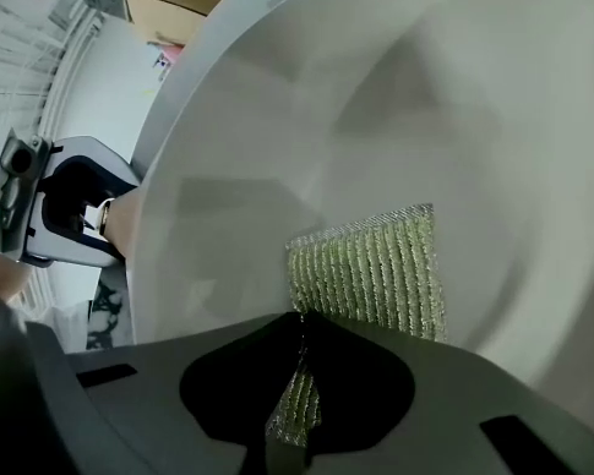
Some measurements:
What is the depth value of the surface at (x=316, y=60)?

The depth is 9.0 cm.

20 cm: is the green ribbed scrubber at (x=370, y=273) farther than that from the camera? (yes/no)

no

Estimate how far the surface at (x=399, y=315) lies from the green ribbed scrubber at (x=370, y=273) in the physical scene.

It comes to 3.1 cm.

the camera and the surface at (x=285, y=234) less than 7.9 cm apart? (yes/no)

no

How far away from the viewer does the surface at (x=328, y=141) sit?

The surface at (x=328, y=141) sits about 12.5 cm away.

